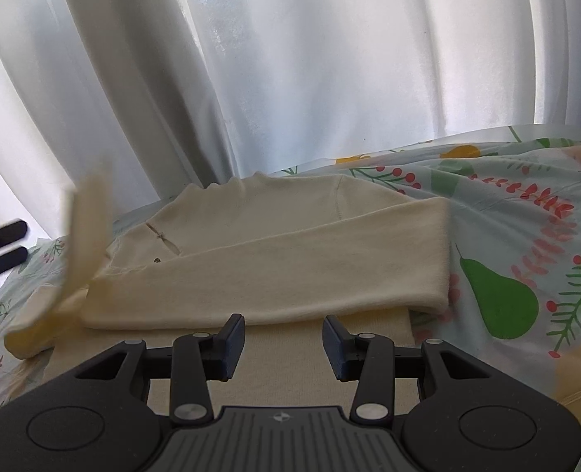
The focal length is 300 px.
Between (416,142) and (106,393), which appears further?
(416,142)

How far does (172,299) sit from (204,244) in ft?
0.29

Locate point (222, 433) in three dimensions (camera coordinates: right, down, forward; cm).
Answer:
(-1.3, 3.7, 4.8)

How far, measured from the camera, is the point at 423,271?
223 millimetres

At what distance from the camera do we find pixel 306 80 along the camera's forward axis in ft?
1.29

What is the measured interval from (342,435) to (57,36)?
0.56 m

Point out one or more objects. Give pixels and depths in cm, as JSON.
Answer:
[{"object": "floral sheet", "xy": [524, 225], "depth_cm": 22.7}]

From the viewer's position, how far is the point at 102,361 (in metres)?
0.07

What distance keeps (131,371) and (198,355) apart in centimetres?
2.0

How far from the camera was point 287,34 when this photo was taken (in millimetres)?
349

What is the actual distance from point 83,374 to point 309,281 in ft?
0.68

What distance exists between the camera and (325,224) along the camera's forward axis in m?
0.30

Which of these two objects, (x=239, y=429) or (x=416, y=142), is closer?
(x=239, y=429)

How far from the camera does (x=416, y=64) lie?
35.9cm

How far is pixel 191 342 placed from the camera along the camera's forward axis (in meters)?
0.09

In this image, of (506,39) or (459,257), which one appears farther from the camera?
(506,39)

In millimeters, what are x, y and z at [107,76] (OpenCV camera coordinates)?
(-255, -230, 335)

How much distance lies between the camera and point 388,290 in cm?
22.1
